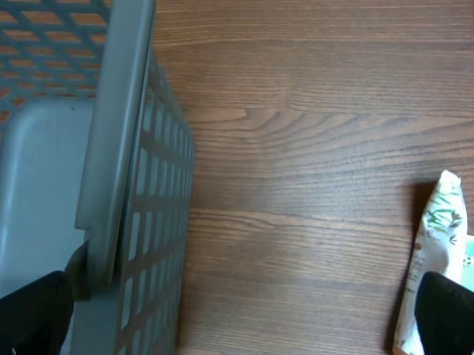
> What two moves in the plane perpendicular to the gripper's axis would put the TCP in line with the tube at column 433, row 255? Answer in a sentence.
The alignment correction needed for the tube at column 433, row 255 in the gripper's frame is 196 millimeters to the right and 145 millimeters down.
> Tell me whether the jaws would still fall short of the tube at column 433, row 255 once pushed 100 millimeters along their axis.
yes
